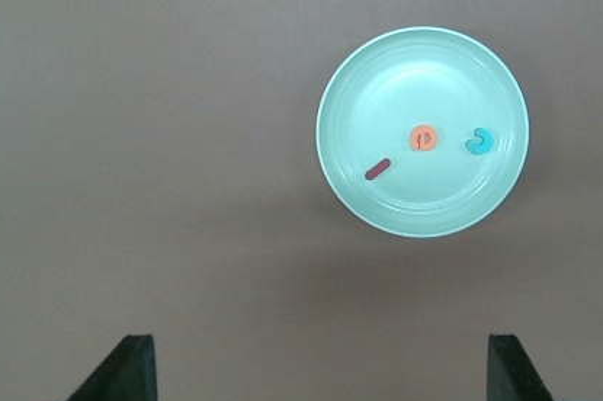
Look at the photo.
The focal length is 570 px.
Prompt: How far are the tips of the gripper jaws from the green plate at (423, 76)? Measure in millimeters. No need to be exact. Digits only.
Response: 396

